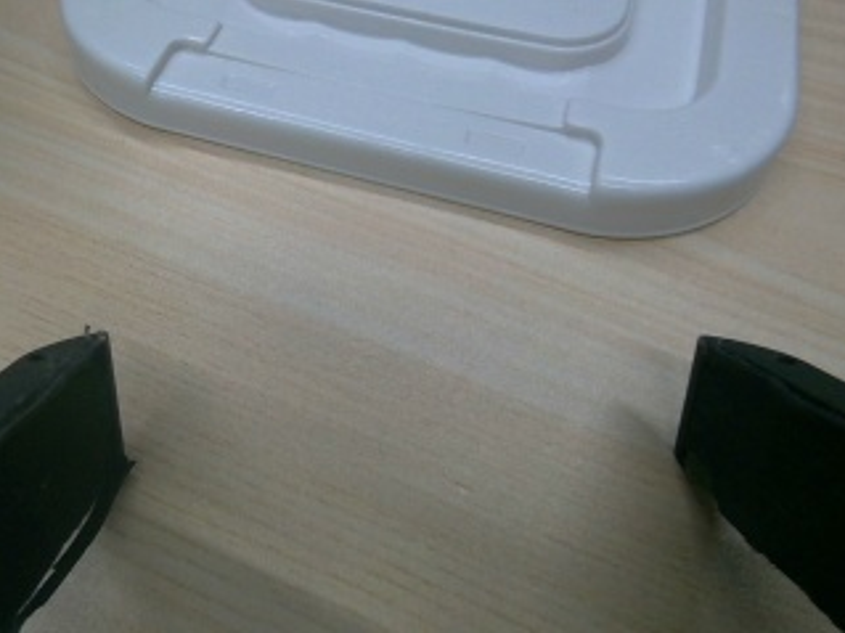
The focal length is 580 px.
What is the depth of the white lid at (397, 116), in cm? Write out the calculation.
Actual size: about 14.0 cm
Endpoints: (128, 116), (793, 116)
Size in pixels = 793 - 128 = 665 px
Distance = focal length * actual size / size in pixels = 580 * 14.0 / 665 = 12.2 cm
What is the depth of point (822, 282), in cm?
11.2
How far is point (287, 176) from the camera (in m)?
0.124
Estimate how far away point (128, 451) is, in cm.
9.7
